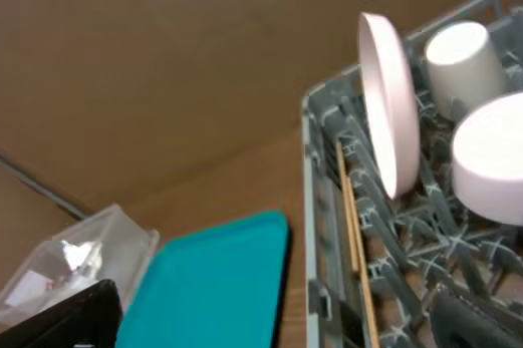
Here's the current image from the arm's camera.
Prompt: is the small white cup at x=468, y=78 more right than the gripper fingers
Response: yep

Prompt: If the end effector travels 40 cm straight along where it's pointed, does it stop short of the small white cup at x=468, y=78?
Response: nope

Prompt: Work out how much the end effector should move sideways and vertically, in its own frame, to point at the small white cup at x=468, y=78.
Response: right: 19.4 cm; up: 2.8 cm

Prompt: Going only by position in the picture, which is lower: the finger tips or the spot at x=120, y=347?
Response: the spot at x=120, y=347

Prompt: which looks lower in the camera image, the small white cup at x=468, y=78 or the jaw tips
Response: the jaw tips

